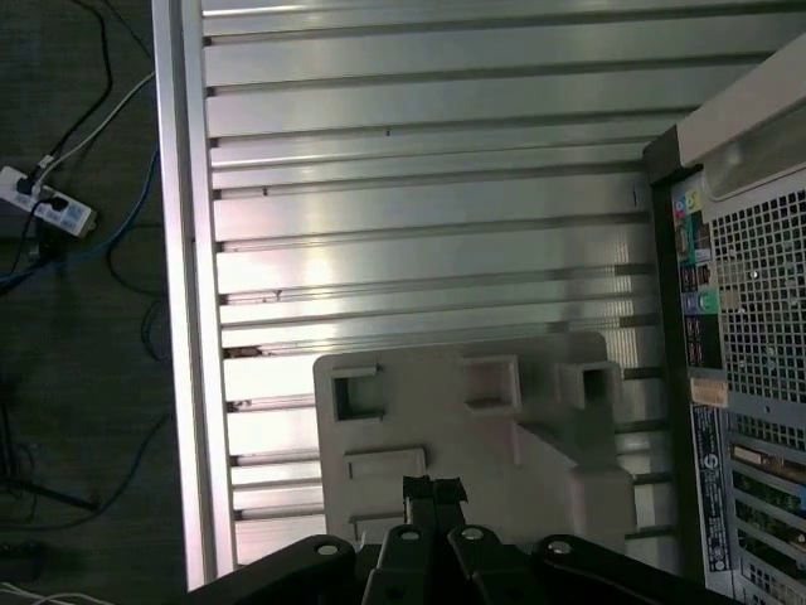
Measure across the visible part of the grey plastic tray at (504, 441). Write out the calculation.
Actual size ≈ 21.7 cm
Opposite edges: (321, 467), (615, 440)
Size in the image = √((615 - 321)² + (467 - 440)²) = 295 px
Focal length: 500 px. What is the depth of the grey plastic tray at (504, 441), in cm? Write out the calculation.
Distance = focal length × actual size / size in the image = 500 × 21.7 / 295 = 36.8 cm
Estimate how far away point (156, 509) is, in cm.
117.2
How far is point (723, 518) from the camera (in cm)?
35.4
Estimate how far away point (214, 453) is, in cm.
36.6
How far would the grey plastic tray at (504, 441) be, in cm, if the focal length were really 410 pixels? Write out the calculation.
Distance = focal length × actual size / size in the image = 410 × 21.7 / 295 = 30.2 cm
